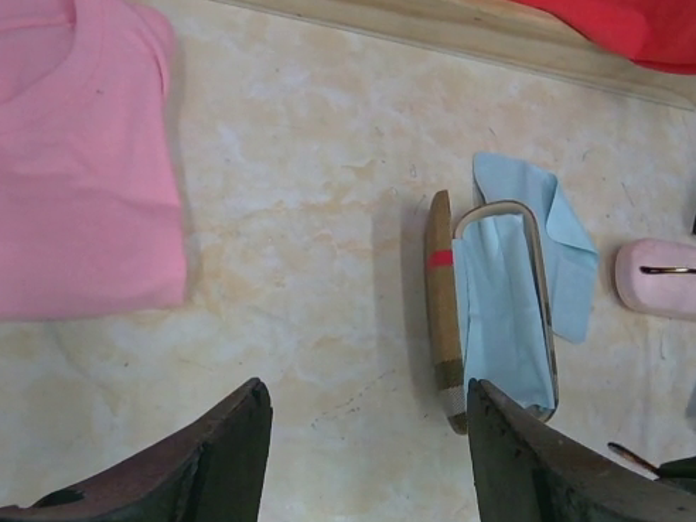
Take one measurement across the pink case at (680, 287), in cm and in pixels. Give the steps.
Real size ≈ 6.1 cm
Edge pixels: (675, 317), (688, 246)
Apparent size = √((688 − 675)² + (317 − 246)²) = 72 px
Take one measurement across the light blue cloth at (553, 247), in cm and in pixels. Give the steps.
Real size ≈ 14.9 cm
Edge pixels: (504, 155), (589, 315)
Apparent size = √((589 − 504)² + (315 − 155)²) = 181 px
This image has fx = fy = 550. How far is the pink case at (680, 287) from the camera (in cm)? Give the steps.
Depth = focal length × real size ÷ apparent size = 550 × 6.1 ÷ 72 = 46.6 cm
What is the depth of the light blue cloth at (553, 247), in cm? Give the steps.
Depth = focal length × real size ÷ apparent size = 550 × 14.9 ÷ 181 = 45.3 cm
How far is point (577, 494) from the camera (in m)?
0.075
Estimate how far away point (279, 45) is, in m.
0.384
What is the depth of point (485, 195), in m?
0.430
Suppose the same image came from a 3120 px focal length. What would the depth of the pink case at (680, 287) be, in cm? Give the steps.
Depth = focal length × real size ÷ apparent size = 3120 × 6.1 ÷ 72 = 264.3 cm
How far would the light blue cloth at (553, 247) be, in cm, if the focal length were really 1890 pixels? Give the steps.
Depth = focal length × real size ÷ apparent size = 1890 × 14.9 ÷ 181 = 155.6 cm
